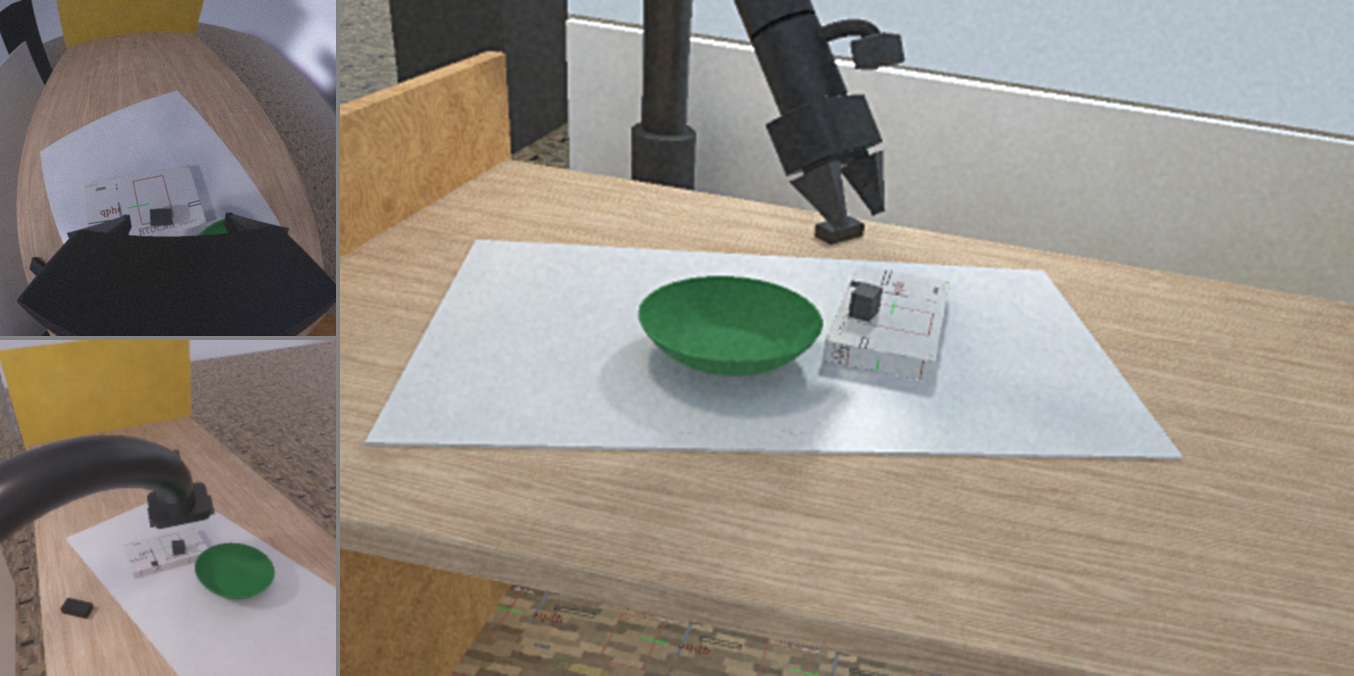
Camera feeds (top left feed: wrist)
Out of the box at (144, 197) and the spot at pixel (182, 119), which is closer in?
The box at (144, 197), by the look of it.

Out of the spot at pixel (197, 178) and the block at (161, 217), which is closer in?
The block at (161, 217), by the look of it.

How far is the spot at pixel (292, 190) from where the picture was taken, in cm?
The camera is 27.0 cm from the spot at pixel (292, 190).

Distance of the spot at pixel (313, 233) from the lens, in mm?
Approximately 228 mm.

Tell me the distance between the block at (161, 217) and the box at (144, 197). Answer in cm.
My estimate is 4.6 cm.

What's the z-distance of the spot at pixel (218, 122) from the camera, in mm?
322 mm from the camera.

